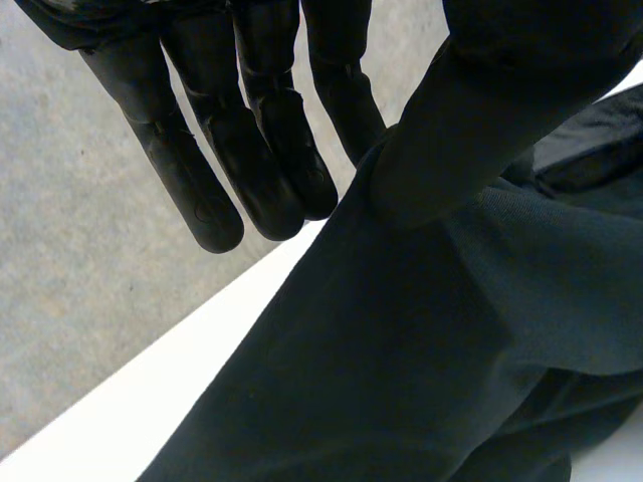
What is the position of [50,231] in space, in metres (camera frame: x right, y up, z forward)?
(-0.416, 0.020, 0.599)

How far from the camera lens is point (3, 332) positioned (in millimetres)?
584

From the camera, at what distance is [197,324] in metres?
0.661

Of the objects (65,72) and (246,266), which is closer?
(65,72)

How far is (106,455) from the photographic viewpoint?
0.468 meters

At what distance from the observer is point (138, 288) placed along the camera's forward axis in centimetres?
66.9

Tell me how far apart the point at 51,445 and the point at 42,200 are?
35.7 cm

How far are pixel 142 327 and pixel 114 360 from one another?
69mm

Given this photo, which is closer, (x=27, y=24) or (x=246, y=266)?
(x=27, y=24)

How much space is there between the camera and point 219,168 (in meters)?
0.716

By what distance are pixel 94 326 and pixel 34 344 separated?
0.084 meters

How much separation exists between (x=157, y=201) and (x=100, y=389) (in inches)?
12.60

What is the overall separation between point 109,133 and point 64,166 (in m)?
0.083

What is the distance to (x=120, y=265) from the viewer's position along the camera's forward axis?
2.136 ft

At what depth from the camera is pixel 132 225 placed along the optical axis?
2.145ft

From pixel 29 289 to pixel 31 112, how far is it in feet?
0.864

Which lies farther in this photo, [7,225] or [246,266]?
[246,266]

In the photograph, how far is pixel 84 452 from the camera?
499mm

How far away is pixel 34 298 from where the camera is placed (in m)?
0.598

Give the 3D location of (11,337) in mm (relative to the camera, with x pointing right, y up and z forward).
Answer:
(-469, -141, 590)

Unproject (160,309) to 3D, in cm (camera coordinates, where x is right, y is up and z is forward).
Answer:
(-28.5, -11.5, 69.0)
